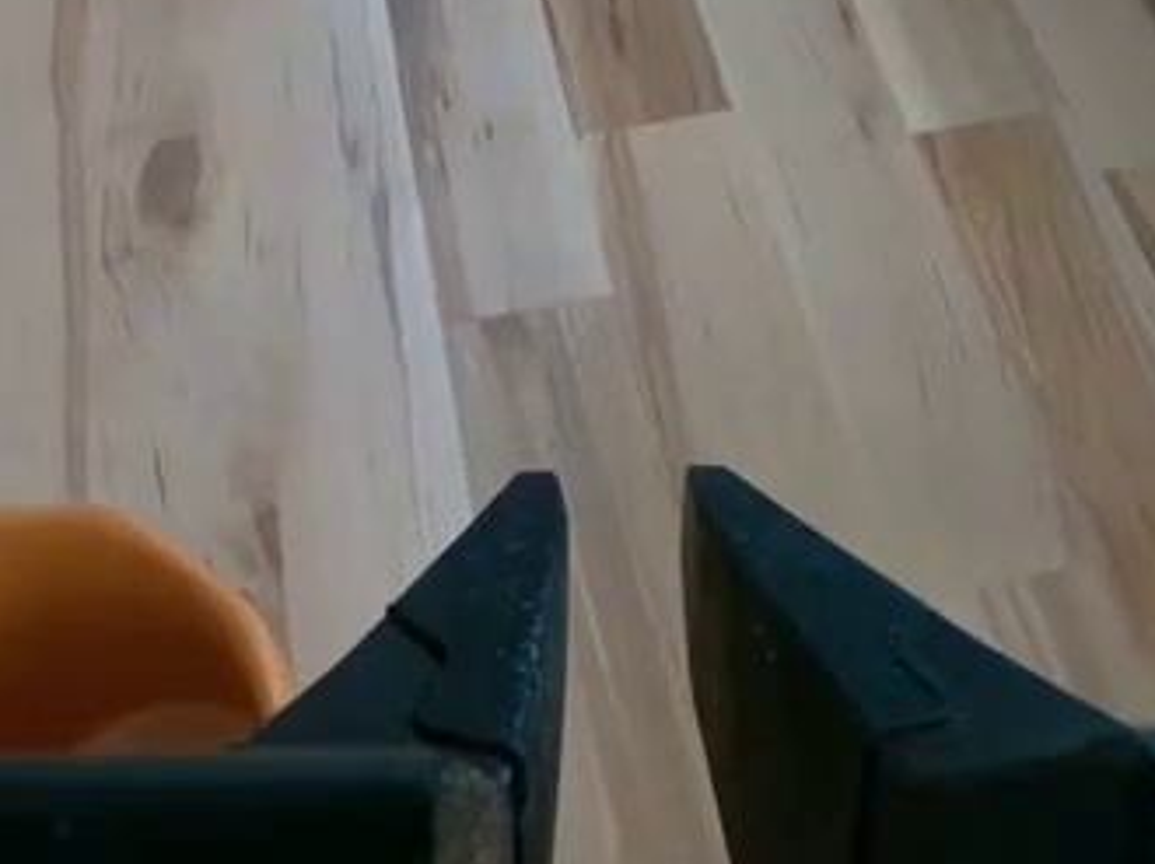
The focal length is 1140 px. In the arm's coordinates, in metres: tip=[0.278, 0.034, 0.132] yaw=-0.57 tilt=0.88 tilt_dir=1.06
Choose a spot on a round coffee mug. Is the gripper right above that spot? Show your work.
Round coffee mug: pixel (19, 634)
Going straight down, the gripper lands at: (622, 758)
Gap right in the image ≈ -0.102 m
Gap up in the image ≈ 0.011 m
Image right, in the arm's axes = (cos(yaw), sin(yaw)) = (cos(-0.57), sin(-0.57)) = (0.842, -0.540)
Image up, in the arm's axes = (-sin(yaw), cos(yaw)) = (0.540, 0.842)
Move = gap right · image right + gap up · image up = -0.102 · (0.842, -0.540) + 0.011 · (0.540, 0.842) = (-0.080, 0.064) m
Goal = tip + move = (0.278, 0.034) + (-0.080, 0.064) = (0.198, 0.098) m
Length of the move = √((-0.080)² + 0.064²) = 0.102 m
Lined up (within 0.02 m)? 0.102 ≥ 0.02, so no
